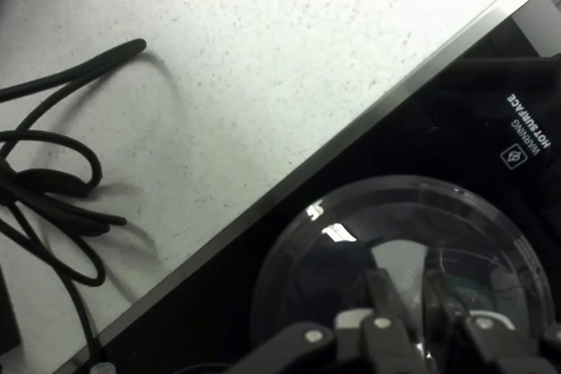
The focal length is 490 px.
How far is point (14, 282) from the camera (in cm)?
41.9
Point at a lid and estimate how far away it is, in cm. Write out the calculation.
Pixel: (404, 224)
Edges: (265, 261), (534, 253)
Size in pixels = sqrt((534 - 265)^2 + (261 - 253)^2) = 269 px
True size ≈ 9.9 cm
Distance = focal length * true size / size in pixels = 490 * 9.9 / 269 = 18.0 cm
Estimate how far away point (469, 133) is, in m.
0.272
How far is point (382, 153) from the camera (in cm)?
28.9
